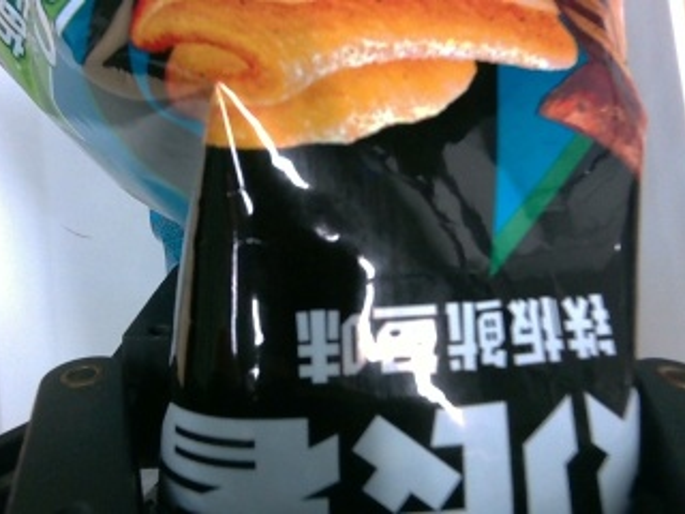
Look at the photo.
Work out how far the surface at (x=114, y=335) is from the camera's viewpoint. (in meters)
Maybe 0.14 m.
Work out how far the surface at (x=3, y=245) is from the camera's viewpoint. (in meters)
Depth: 0.13 m.
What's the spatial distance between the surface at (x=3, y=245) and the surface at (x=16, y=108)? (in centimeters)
I get 4 cm.
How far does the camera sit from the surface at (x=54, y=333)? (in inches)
The camera is 5 in from the surface at (x=54, y=333).
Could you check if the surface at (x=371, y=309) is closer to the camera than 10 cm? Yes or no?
yes
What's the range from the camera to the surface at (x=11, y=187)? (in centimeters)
About 14 cm from the camera.
